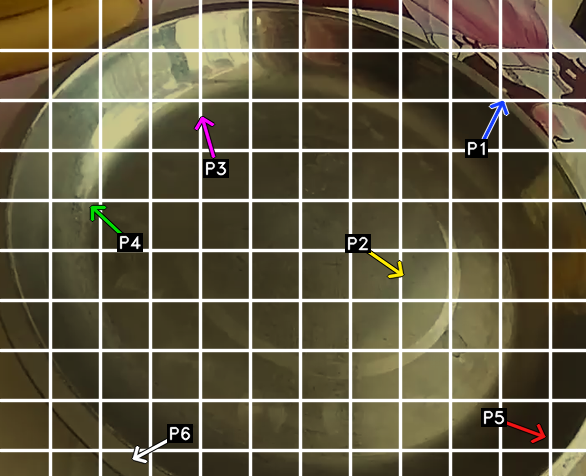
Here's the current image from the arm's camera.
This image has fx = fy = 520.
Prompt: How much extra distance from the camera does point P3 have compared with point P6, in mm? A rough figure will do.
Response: 114 mm.

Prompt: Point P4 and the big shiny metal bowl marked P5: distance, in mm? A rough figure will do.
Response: 175 mm.

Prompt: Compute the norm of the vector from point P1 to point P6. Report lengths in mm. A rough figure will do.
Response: 218 mm.

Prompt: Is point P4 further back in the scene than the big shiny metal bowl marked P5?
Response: Yep.

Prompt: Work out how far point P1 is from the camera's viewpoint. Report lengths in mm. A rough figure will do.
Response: 227 mm.

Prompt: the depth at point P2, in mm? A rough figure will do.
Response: 194 mm.

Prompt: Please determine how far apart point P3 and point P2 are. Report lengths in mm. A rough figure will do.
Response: 106 mm.

